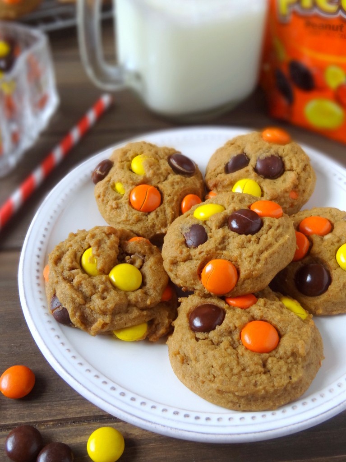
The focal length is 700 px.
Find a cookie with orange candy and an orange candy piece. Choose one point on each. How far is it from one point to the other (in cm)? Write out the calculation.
Cookie with orange candy: at (245, 350), depth: about 26.1 cm
Orange candy piece: at (219, 276), depth: about 26.7 cm
Offset across the image: about 2.8 cm
Depth offset = 26.7 - 26.1 = 0.6 cm
Distance = sqrt(offset across the image^2 + depth offset^2) = sqrt(2.8^2 + 0.6^2) = 2.9 cm
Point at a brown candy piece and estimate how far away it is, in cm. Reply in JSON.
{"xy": [206, 318], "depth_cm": 26.8}
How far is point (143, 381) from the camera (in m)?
0.268
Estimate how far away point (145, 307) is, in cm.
28.1
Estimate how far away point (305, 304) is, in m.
0.288
